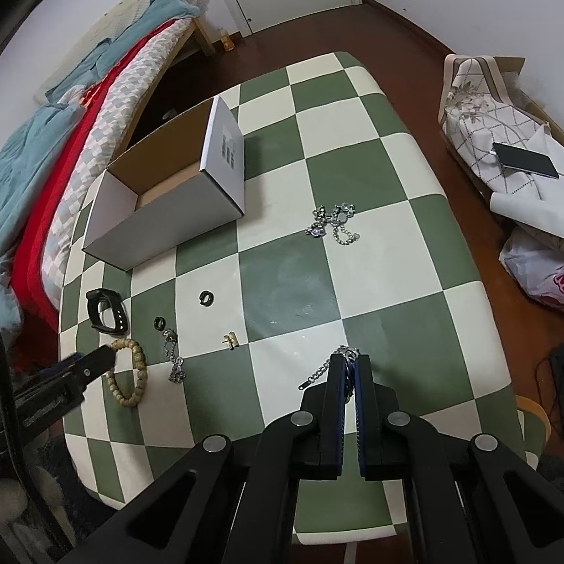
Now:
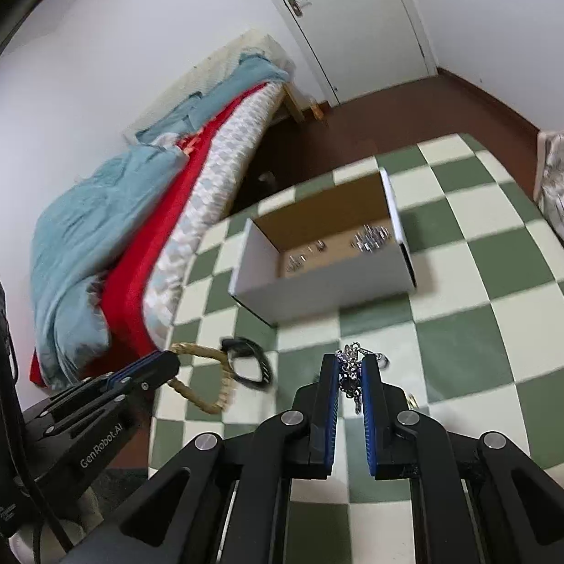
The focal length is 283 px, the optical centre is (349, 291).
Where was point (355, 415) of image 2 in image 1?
[189, 356]
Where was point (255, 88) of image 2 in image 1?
[162, 27]
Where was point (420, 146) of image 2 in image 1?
[289, 68]
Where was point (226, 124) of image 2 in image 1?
[125, 69]
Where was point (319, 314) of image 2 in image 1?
[162, 254]
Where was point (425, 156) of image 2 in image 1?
[289, 77]
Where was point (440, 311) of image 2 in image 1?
[265, 238]
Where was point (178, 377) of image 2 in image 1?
[69, 337]
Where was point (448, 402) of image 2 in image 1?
[271, 341]
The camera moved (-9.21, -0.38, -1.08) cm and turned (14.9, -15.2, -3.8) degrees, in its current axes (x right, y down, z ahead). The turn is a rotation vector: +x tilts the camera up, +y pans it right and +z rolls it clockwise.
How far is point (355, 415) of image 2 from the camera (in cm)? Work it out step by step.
Match in image 1: (189, 356)
Lens distortion: too large to triangulate
Estimated depth ≈ 23.2 cm
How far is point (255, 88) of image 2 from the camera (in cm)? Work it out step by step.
Match in image 1: (162, 27)
Lens distortion: too large to triangulate
Estimated depth ≈ 133.8 cm
